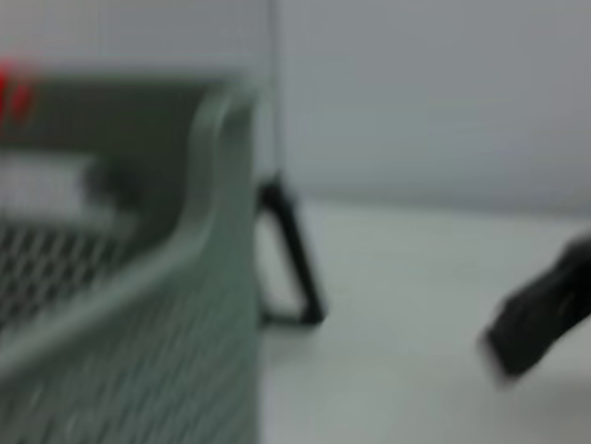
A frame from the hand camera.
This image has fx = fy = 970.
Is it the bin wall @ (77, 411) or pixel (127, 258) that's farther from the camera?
Pixel (127, 258) sits farther back.
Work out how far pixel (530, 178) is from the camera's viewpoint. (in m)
0.868 m, roughly.
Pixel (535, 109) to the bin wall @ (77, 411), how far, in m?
About 0.695 m apart.
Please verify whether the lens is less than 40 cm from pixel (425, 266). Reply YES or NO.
NO
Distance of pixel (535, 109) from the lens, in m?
Close to 0.852 m.
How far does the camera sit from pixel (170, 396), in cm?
It's roughly 26.3 cm from the lens.
